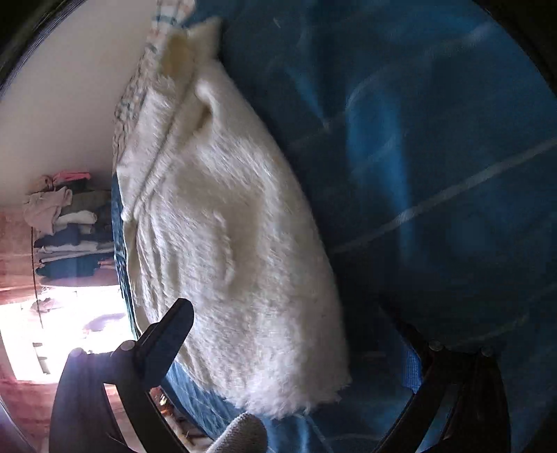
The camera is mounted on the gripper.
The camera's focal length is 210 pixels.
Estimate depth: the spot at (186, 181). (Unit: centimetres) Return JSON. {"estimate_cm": 19.3}
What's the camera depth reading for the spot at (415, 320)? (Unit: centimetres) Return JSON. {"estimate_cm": 9.8}
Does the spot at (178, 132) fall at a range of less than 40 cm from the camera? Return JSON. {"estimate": true}
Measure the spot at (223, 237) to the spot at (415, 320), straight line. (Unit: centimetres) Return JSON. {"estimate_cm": 14.5}
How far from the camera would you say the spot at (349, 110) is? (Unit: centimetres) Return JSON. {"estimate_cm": 10.4}
